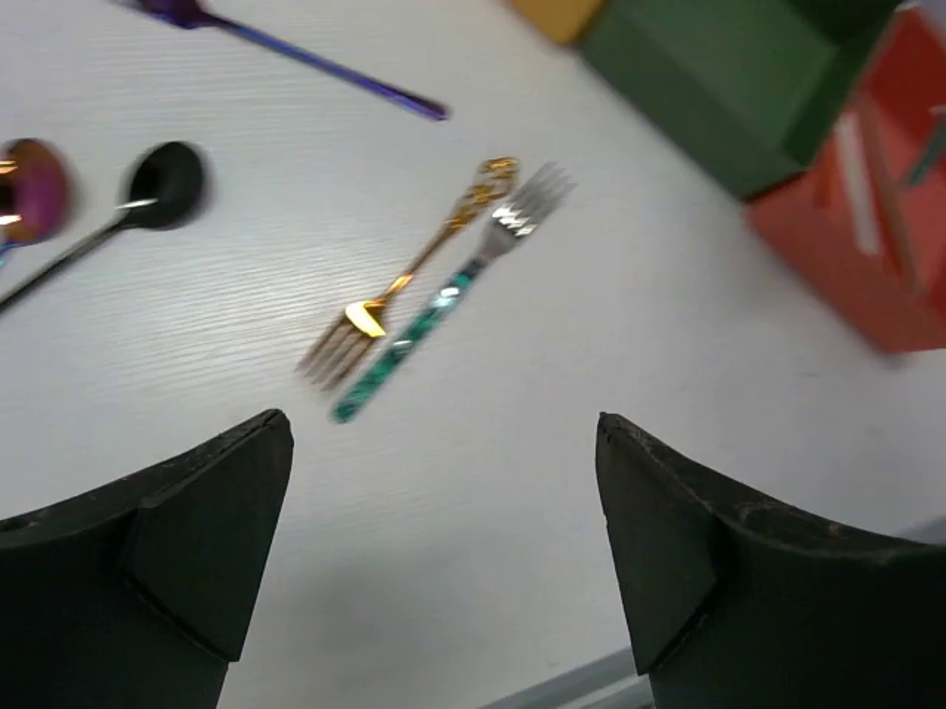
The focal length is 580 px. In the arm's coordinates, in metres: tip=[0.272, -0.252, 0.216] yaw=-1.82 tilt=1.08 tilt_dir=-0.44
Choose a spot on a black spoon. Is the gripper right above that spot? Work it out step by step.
Black spoon: pixel (166, 191)
Going straight down, the gripper lands at: (341, 442)
Gap right in the picture ≈ -0.102 m
Gap up in the picture ≈ 0.133 m
Picture right, in the arm's axes = (cos(yaw), sin(yaw)) = (cos(-1.82), sin(-1.82)) = (-0.247, -0.969)
Picture up, in the arm's axes = (-sin(yaw), cos(yaw)) = (0.969, -0.247)
Move = gap right · picture right + gap up · picture up = -0.102 · (-0.247, -0.969) + 0.133 · (0.969, -0.247) = (0.154, 0.066) m
Target = tip + move = (0.272, -0.252) + (0.154, 0.066) = (0.426, -0.186) m
Length of the move = √(0.154² + 0.066²) = 0.168 m
Lined up (within 0.02 m)? 0.168 ≥ 0.02, so no
